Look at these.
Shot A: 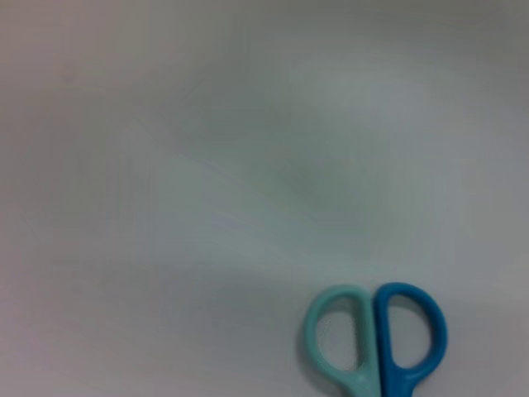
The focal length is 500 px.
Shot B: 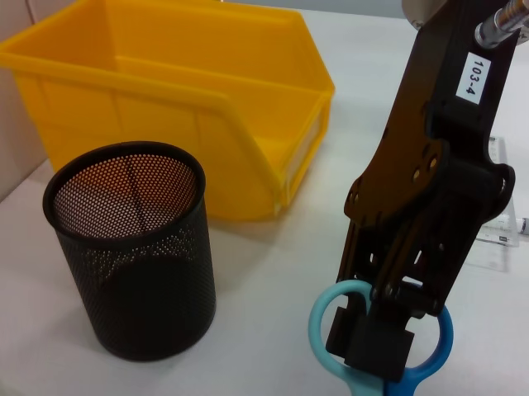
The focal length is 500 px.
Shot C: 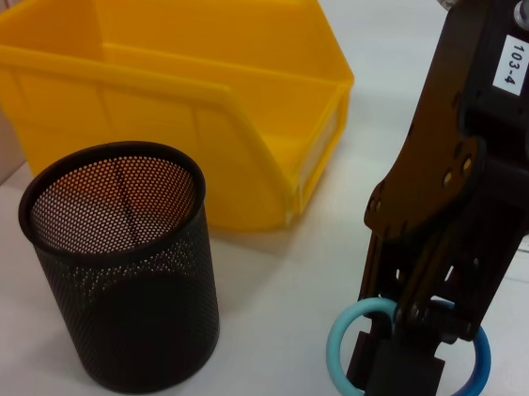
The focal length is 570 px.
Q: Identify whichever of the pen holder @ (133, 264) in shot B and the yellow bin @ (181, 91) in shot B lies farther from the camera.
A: The yellow bin is deeper.
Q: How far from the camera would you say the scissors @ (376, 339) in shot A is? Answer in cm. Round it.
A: I'd say 18 centimetres.
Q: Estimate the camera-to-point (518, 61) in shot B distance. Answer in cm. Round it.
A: I'd say 59 centimetres.
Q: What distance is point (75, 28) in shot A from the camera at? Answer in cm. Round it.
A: 21 centimetres from the camera.
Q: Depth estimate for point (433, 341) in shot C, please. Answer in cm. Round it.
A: Roughly 19 centimetres from the viewpoint.
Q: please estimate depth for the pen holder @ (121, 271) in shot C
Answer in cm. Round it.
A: 24 centimetres from the camera.
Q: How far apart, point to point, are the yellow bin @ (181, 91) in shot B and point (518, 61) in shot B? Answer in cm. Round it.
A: Just about 46 centimetres.
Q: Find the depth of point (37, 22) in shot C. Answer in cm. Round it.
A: Point (37, 22) in shot C sits about 40 centimetres away.
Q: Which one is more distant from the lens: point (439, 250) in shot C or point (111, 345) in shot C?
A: Point (111, 345) in shot C is further.
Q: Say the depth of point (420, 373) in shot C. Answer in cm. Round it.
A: Estimated at 18 centimetres.
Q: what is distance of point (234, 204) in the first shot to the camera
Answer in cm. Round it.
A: Around 19 centimetres.
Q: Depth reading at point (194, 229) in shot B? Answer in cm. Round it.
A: Close to 26 centimetres.
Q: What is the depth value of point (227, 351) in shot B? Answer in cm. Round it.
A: Point (227, 351) in shot B sits about 31 centimetres away.
